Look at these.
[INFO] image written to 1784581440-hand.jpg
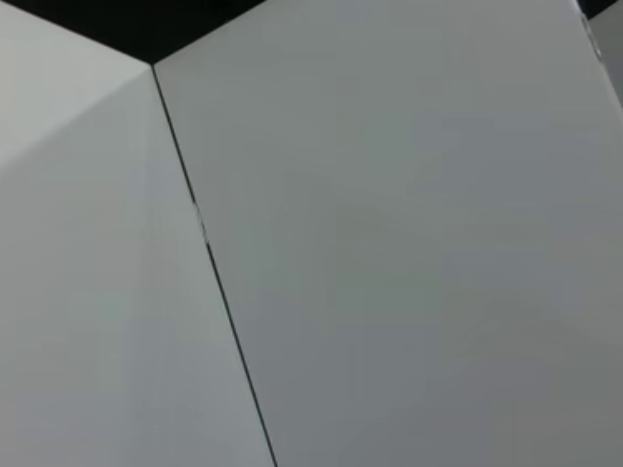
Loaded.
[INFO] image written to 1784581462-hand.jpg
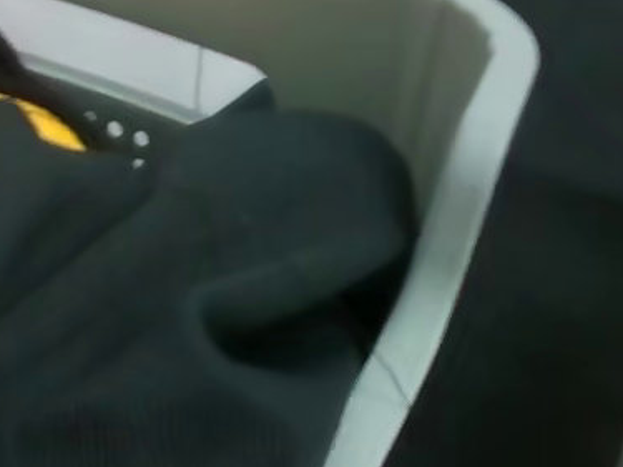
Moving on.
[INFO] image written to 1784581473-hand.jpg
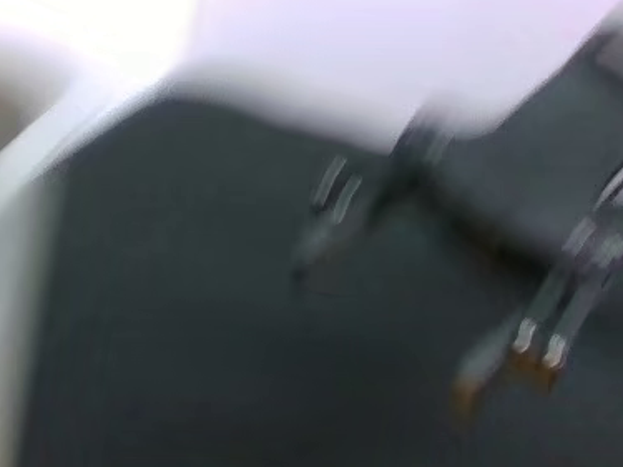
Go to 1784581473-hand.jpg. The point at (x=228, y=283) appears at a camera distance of 24.0 in.
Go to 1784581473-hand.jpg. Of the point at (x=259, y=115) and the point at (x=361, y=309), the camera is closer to the point at (x=361, y=309).
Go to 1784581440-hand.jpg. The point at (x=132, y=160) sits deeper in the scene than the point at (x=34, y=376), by 8.3 in.
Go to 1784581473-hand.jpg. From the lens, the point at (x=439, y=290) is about 24.7 in away.
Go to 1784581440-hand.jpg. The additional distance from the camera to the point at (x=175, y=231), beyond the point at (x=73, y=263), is 5.7 in.
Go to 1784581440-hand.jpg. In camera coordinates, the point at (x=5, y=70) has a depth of 29.9 in.
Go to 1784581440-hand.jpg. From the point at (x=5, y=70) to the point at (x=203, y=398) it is 12.0 in.
